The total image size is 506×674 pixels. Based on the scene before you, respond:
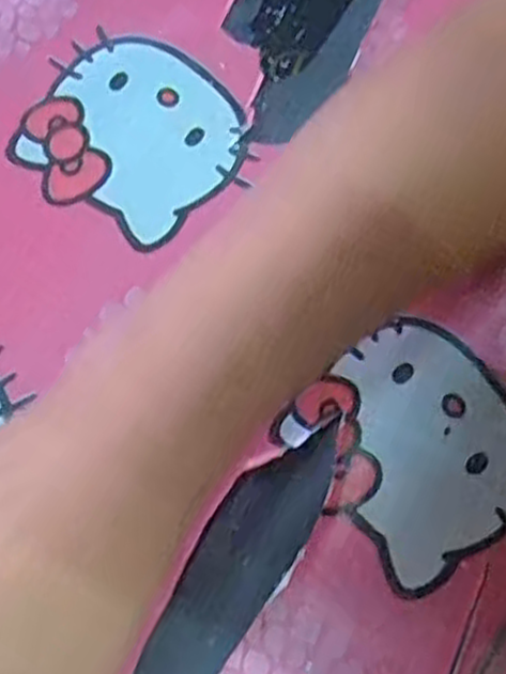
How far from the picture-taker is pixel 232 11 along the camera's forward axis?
32.9 cm

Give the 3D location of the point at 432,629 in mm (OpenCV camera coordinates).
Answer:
(56, 91, 264)

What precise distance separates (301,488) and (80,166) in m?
0.144

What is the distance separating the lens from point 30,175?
31.9 centimetres

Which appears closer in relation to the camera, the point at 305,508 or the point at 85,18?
the point at 305,508

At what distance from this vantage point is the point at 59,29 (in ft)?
1.093

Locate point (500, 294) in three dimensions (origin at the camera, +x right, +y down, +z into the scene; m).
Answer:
(0.086, -0.015, 0.287)

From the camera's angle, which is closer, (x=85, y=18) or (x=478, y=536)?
(x=478, y=536)

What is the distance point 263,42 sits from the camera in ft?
1.057

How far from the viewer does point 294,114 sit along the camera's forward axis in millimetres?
313

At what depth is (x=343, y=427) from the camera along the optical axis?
28.2cm

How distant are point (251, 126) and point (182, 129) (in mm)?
26

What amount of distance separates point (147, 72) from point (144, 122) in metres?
0.021

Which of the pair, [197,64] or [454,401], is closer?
[454,401]

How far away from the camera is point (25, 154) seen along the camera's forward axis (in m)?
0.321

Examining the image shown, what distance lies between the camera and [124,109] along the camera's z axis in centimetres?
32.2

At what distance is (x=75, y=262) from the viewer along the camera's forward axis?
1.014ft

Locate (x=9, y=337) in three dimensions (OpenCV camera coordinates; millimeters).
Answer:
(-84, -1, 303)

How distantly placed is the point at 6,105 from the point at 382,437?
7.42 inches

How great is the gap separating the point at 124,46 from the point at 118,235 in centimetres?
7.9

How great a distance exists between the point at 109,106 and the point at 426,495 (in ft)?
0.605
